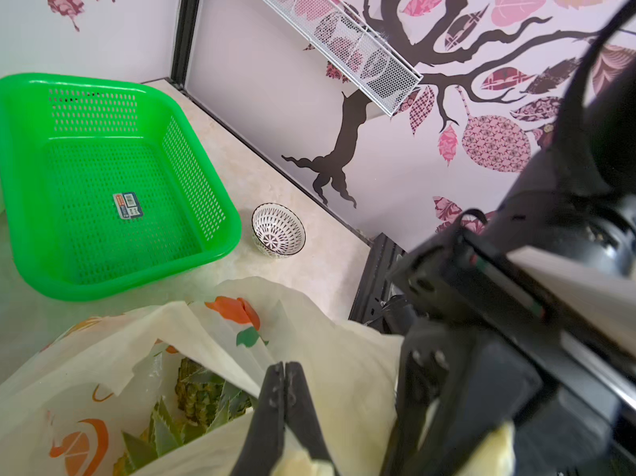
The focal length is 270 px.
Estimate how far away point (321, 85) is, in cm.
63.9
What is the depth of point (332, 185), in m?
0.760
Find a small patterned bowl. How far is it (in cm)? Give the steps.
Location: (278, 228)
Opposite edges: (278, 204), (278, 257)
Apparent size = 257 - 204 = 53 px
Actual size ≈ 10.4 cm
Distance = focal length · actual size / apparent size = 270 · 10.4 / 53 = 53.0 cm
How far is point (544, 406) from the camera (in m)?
0.092
